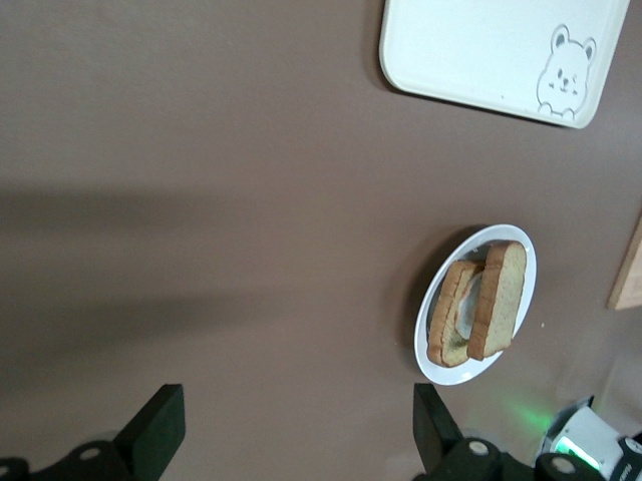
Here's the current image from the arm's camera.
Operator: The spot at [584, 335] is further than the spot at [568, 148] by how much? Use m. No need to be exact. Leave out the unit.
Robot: 0.23
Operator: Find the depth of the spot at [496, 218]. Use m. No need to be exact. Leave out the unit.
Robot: 0.50
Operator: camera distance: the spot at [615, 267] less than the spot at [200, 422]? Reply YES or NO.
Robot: NO
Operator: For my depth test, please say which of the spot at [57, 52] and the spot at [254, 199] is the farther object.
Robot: spot at [254, 199]
